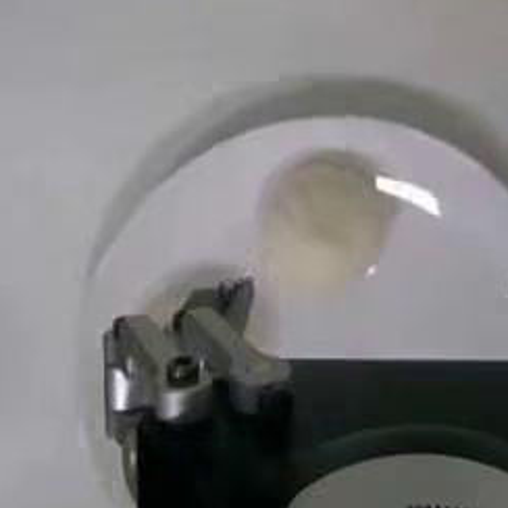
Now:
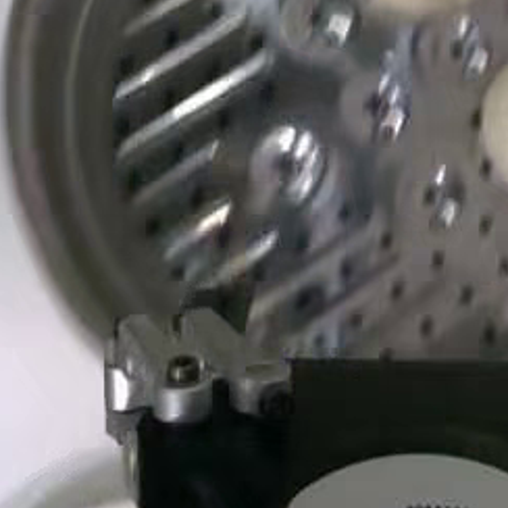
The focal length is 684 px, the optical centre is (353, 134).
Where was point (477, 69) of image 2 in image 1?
out of view
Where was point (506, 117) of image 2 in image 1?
out of view
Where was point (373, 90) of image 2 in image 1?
out of view
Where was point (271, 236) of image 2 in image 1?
out of view
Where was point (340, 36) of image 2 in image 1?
out of view
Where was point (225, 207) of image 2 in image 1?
out of view
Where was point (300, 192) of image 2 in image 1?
out of view
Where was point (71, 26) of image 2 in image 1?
out of view
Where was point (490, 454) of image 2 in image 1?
on the gripper
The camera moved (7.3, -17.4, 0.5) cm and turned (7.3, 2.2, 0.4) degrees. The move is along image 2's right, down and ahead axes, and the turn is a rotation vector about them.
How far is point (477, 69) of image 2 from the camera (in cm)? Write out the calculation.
In image 1: out of view, so can't triangulate
Depth ≈ 34.3 cm
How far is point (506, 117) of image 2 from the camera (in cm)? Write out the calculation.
In image 1: out of view, so can't triangulate
Depth ≈ 31.9 cm
